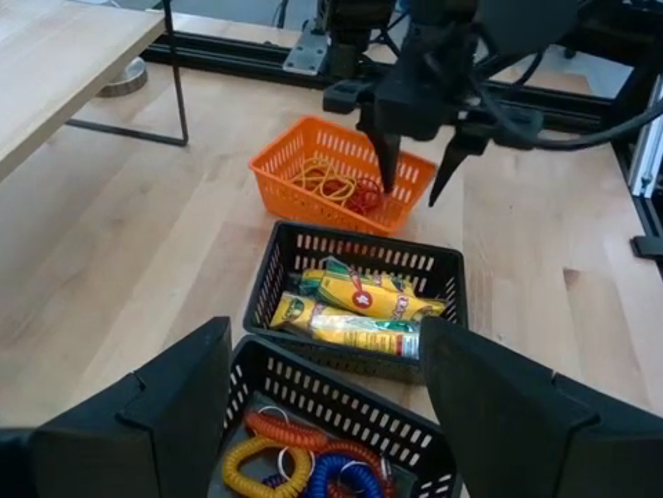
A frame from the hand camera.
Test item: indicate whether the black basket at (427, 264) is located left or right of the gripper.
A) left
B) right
B
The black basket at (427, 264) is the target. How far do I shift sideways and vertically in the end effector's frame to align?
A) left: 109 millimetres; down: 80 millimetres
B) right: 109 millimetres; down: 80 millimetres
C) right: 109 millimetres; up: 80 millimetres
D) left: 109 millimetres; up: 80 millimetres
B
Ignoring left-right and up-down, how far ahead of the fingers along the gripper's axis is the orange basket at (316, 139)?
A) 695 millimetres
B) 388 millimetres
B
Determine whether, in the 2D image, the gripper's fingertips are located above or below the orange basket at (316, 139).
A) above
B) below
B
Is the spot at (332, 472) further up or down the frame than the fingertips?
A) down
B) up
A
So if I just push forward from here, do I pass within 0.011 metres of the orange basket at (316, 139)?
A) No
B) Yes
A
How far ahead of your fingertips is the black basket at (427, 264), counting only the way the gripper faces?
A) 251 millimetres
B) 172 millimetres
A
